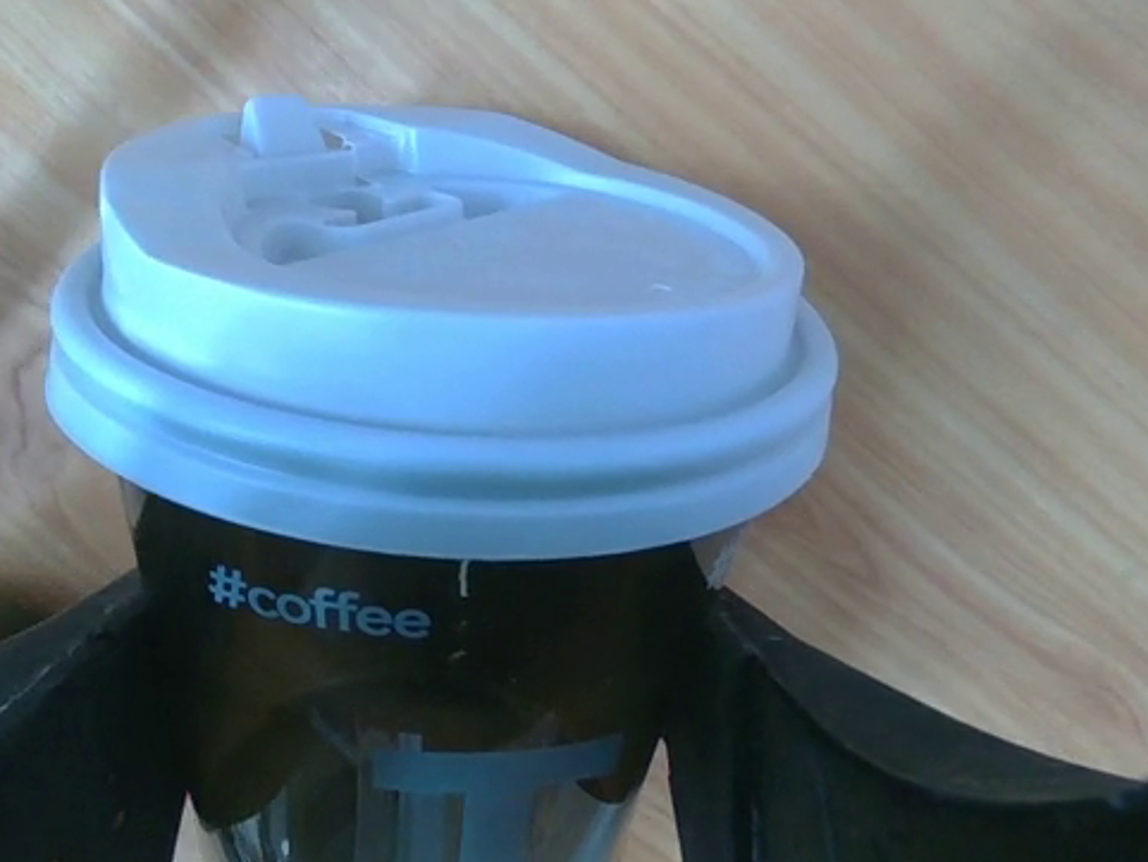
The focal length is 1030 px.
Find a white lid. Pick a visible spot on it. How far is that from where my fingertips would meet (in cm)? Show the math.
Where the fingertips would meet: at (430, 575), depth ≈ 14.9 cm
White lid: at (435, 337), depth ≈ 9.4 cm
Forward = object depth - fingertip depth = 9.4 - 14.9 = -5.5 cm
Right of the fingertips ≈ 0.3 cm
Down from the fingertips ≈ -2.8 cm
Total distance = √(forward² + right² + down²) = √((-5.5)² + 0.3² + (-2.8)²) = 6.2 cm
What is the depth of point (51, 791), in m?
0.09
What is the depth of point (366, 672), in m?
0.11
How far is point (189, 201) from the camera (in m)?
0.11
